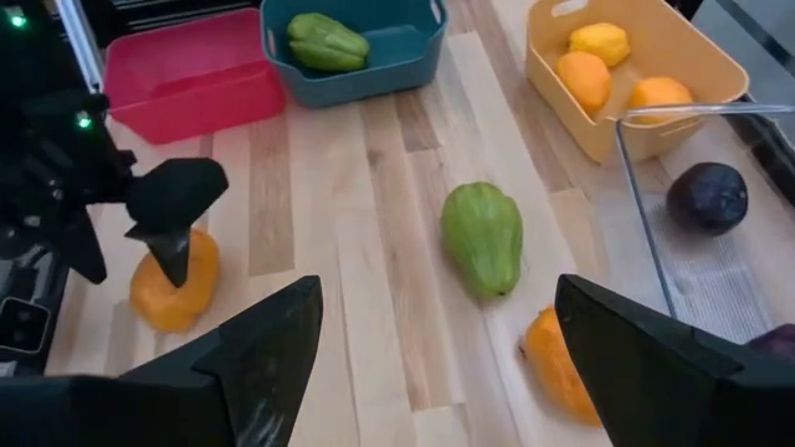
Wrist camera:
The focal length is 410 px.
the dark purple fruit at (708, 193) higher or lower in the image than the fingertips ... higher
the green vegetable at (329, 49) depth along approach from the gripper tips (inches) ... 16.8
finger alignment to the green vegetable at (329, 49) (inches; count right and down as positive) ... [-3.9, -3.4]
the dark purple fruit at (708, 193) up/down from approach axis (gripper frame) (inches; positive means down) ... 1.5
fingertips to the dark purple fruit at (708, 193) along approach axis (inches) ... 9.4
